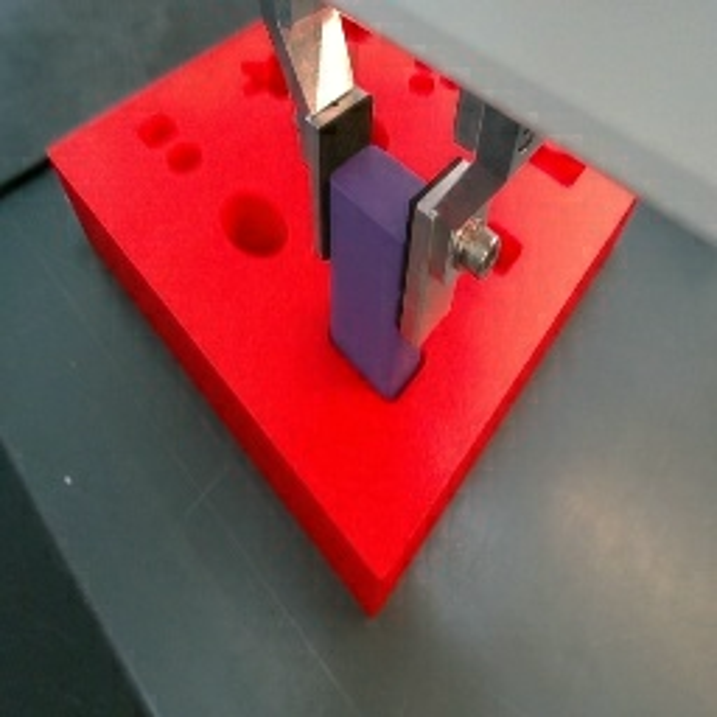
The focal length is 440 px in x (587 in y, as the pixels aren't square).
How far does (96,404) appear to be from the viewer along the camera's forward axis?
0.709 feet

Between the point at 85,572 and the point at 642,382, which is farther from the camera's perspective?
the point at 642,382

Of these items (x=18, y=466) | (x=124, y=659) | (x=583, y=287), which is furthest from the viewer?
(x=583, y=287)

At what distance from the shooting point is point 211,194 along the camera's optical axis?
0.211 metres

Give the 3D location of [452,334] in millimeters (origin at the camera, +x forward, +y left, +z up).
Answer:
(178, -41, 8)

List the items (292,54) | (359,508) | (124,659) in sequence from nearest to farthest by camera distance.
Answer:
1. (292,54)
2. (359,508)
3. (124,659)

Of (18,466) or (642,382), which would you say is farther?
(642,382)

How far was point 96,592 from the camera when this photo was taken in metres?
0.179

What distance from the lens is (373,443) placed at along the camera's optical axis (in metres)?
0.157

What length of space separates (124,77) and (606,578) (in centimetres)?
38.0

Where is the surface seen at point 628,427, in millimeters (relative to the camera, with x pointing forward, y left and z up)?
(218, -139, -25)

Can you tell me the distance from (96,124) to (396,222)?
0.193 meters

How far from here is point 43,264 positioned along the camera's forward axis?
0.255m

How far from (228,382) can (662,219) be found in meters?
0.288

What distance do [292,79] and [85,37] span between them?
27.2 centimetres

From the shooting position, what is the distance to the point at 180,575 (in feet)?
0.598

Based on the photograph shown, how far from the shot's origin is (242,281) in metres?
0.188

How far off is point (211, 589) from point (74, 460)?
0.083 metres

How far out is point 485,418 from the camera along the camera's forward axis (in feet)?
0.532

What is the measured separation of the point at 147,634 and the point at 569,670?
16.7cm

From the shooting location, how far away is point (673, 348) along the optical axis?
239mm

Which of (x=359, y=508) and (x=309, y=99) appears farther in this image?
(x=359, y=508)

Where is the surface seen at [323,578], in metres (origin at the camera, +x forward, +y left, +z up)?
(0.183, 0.011, -0.068)
